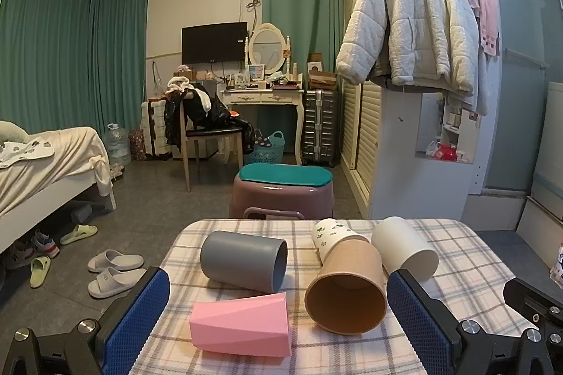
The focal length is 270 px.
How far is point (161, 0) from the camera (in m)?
2.314
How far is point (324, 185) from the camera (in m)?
0.822
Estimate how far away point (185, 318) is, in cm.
28.6
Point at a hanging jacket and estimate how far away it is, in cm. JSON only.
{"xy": [408, 16], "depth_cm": 79.0}
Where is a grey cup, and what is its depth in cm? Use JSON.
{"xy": [244, 261], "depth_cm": 31.2}
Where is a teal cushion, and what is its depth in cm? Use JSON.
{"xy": [286, 175], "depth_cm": 88.6}
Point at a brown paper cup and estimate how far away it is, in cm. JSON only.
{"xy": [350, 288], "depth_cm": 33.3}
